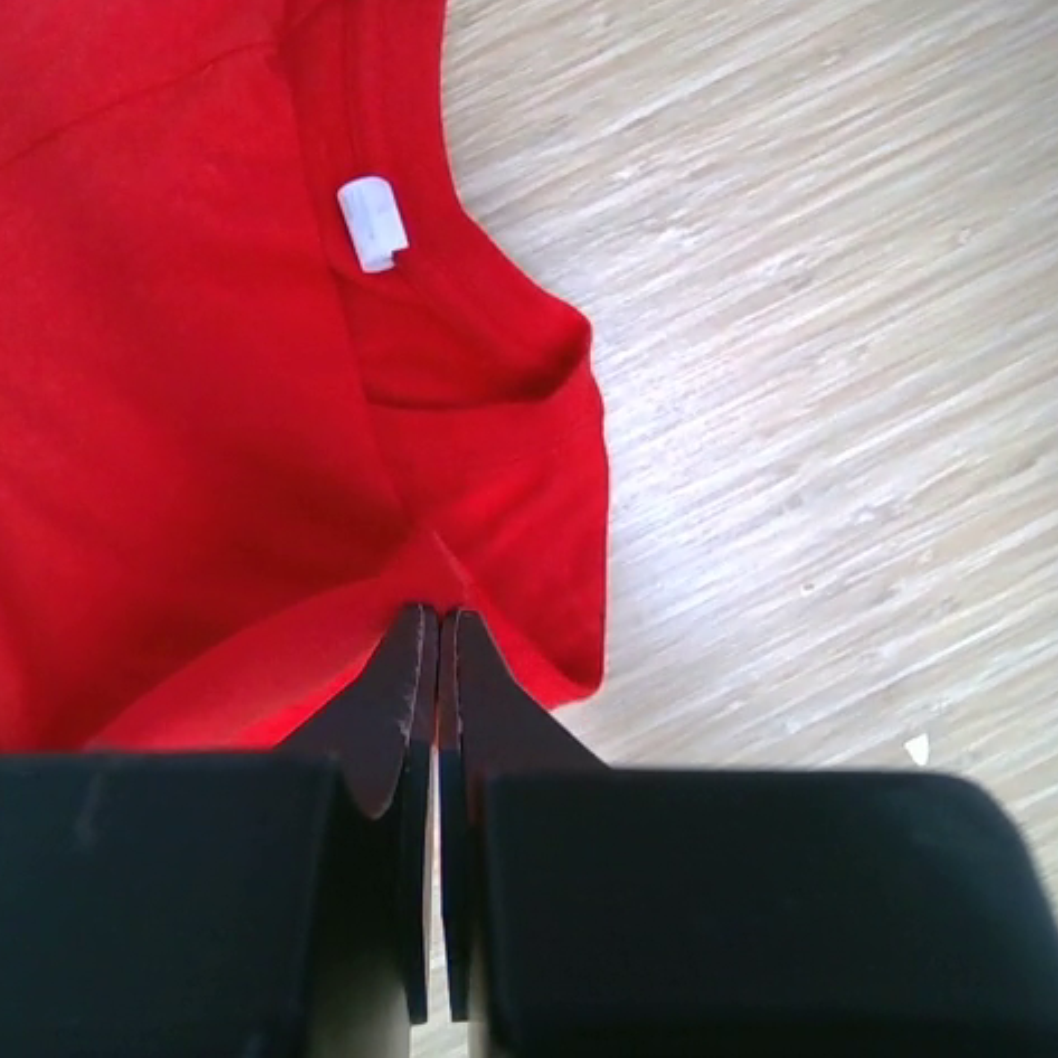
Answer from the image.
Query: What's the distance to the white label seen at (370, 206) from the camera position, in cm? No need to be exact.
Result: I'd estimate 26 cm.
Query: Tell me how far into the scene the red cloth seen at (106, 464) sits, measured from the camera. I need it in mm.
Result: The camera is 270 mm from the red cloth seen at (106, 464).
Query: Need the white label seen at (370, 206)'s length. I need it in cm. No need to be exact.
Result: 3 cm.
